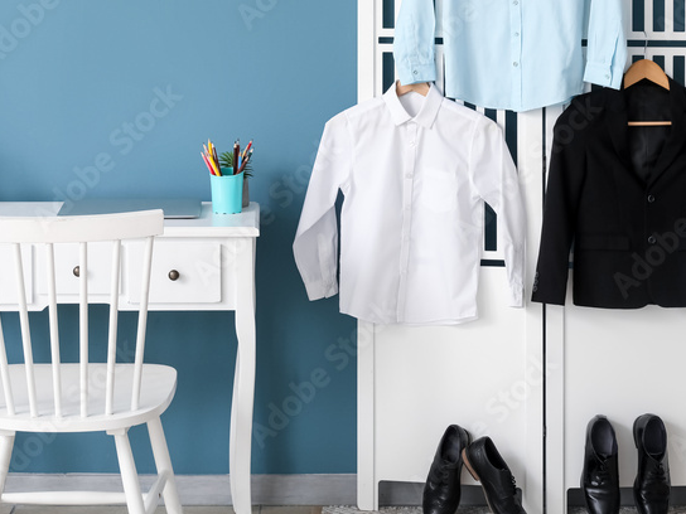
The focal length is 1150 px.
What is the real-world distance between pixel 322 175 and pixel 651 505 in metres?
1.20

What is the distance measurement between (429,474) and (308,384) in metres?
0.42

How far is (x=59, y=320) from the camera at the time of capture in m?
3.15

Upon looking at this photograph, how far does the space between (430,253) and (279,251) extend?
420 mm

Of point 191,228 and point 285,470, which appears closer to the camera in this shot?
point 191,228

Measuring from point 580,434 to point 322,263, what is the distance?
0.83 metres

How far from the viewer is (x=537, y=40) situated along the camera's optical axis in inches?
115

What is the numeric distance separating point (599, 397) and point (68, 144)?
1.57m

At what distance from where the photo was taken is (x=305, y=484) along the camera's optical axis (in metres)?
3.20

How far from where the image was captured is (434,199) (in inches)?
118

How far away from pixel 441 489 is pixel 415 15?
48.0 inches

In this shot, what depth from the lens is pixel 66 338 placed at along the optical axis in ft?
10.3

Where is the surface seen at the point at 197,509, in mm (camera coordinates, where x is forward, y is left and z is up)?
(3155, 392, -681)

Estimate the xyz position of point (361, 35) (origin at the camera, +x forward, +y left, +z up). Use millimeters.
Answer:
(2986, -48, 578)

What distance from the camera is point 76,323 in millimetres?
3168

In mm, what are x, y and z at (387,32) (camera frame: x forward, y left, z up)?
(2997, -117, 591)

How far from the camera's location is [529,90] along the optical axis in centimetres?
293

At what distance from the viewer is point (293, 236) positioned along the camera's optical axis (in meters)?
3.13

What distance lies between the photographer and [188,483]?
10.5 ft
